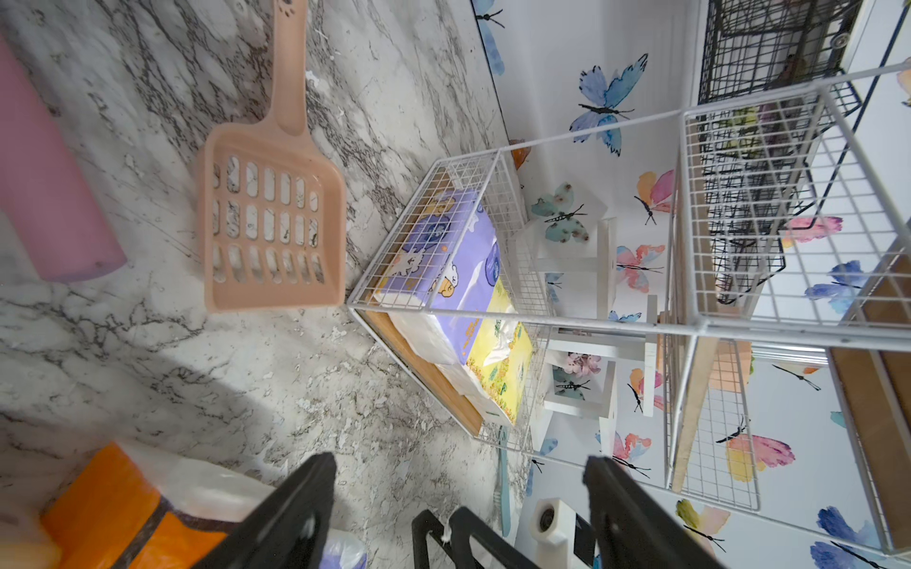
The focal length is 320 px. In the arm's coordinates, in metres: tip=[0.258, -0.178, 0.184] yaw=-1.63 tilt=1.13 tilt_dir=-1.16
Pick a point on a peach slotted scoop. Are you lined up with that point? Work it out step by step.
Peach slotted scoop: at (270, 186)
Where the gripper would land if lowered vertically: (187, 383)
Gap right in the picture ≈ 0.046 m
Gap up in the picture ≈ 0.109 m
Picture right, in the arm's axes = (cos(yaw), sin(yaw)) = (cos(-1.63), sin(-1.63)) = (-0.059, -0.998)
Picture up, in the arm's axes = (-sin(yaw), cos(yaw)) = (0.998, -0.059)
Move = gap right × picture right + gap up × picture up = 0.046 × (-0.059, -0.998) + 0.109 × (0.998, -0.059) = (0.106, -0.052) m
New position = tip + move = (0.258, -0.178) + (0.106, -0.052) = (0.364, -0.230) m
Length of the move = √(0.106² + (-0.052)²) = 0.118 m
Lined up (within 0.02 m)? 0.118 ≥ 0.02, so no
